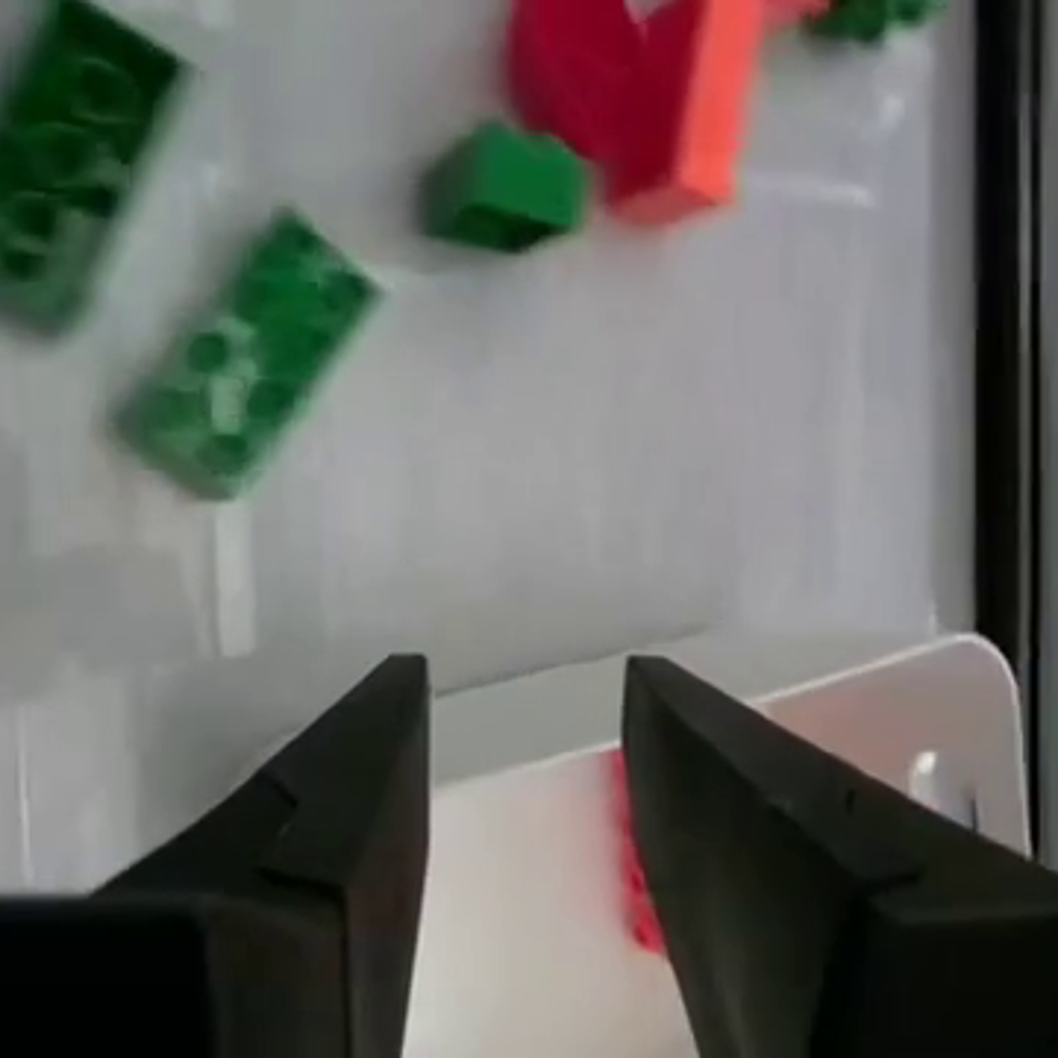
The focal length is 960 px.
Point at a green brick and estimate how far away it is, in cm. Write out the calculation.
Pixel: (509, 186)
Edges: (432, 173), (585, 207)
Size in pixels = sqrt((585 - 432)^2 + (207 - 173)^2) = 157 px
True size: about 4.2 cm
Depth = focal length * true size / size in pixels = 960 * 4.2 / 157 = 25.7 cm
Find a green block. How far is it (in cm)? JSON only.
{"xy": [39, 201], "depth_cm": 20.5}
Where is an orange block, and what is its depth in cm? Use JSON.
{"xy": [674, 180], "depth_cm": 26.3}
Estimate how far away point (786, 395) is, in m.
0.324
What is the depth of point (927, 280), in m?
0.357
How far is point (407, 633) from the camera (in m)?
0.262
